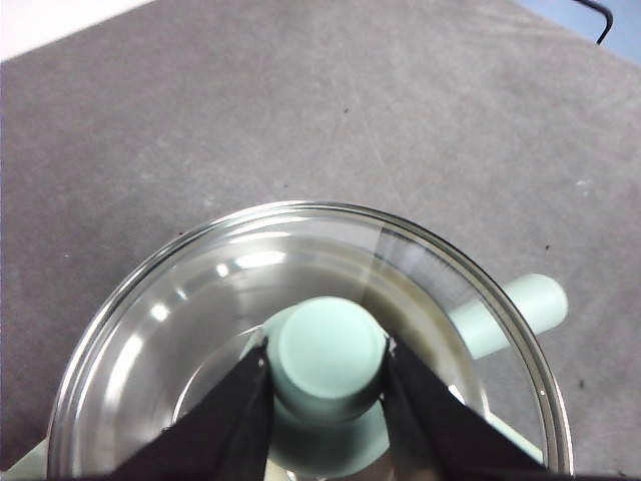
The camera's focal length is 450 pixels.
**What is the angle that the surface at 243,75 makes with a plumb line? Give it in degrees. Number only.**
90

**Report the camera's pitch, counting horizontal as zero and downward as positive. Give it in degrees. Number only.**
56

